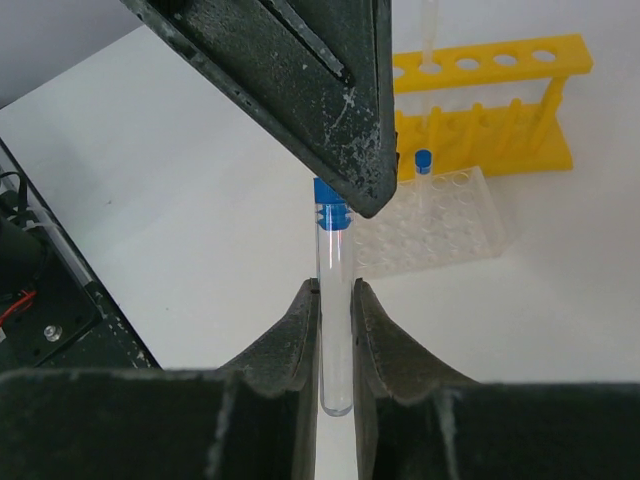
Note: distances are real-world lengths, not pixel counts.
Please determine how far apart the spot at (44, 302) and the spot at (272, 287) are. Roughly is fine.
8 in.
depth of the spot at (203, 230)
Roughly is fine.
17 in.
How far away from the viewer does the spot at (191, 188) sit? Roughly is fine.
18 in.
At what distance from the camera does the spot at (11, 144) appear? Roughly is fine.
20 in.
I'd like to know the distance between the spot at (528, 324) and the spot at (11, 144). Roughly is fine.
23 in.
